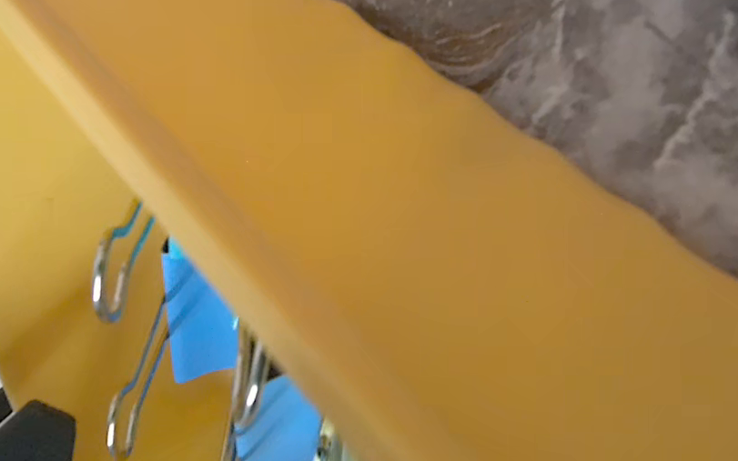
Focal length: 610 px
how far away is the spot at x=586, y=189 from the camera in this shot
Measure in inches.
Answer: The camera is 3.8 inches from the spot at x=586, y=189.
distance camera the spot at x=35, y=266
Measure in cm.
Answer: 17.7 centimetres.
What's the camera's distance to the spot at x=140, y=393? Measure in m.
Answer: Depth: 0.190 metres.
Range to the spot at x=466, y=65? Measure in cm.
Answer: The camera is 10.8 centimetres from the spot at x=466, y=65.
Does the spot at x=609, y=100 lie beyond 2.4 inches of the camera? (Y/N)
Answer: Y
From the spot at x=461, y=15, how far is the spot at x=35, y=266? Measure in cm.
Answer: Estimated: 14.2 centimetres.
